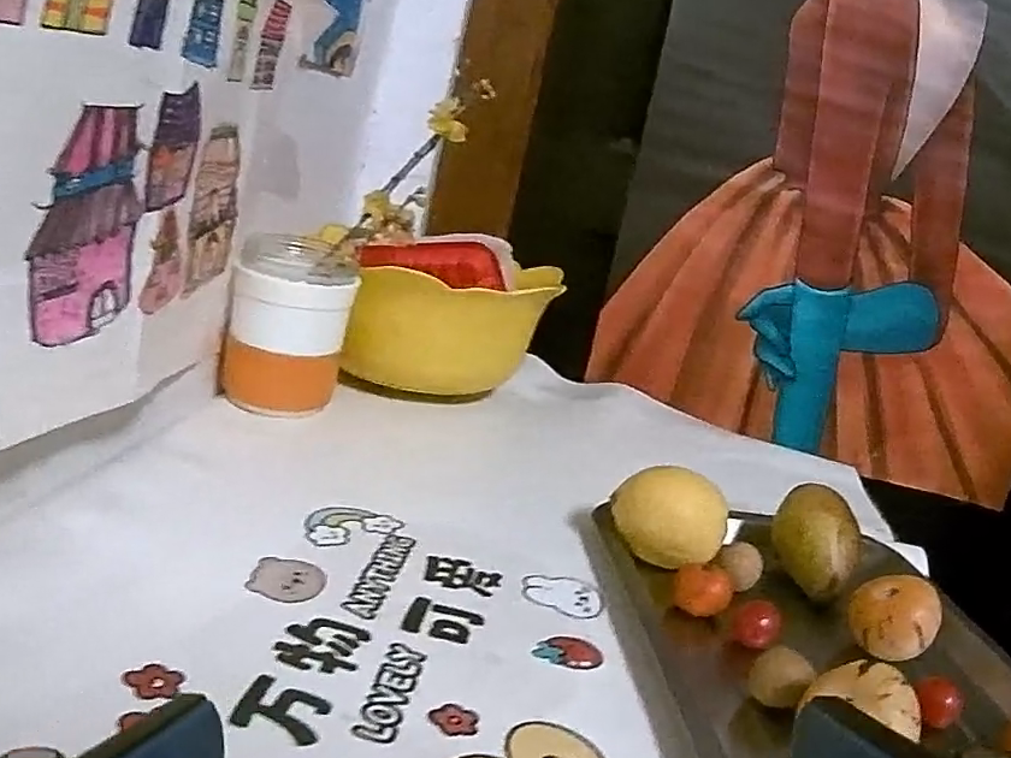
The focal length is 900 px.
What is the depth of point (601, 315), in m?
1.033
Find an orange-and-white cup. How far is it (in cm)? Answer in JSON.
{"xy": [295, 290], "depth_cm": 53.6}
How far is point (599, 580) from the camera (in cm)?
45.5
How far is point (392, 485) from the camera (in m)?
0.512
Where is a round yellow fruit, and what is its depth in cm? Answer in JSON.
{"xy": [669, 513], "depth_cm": 45.9}
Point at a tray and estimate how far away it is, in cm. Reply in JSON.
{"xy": [737, 735], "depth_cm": 34.0}
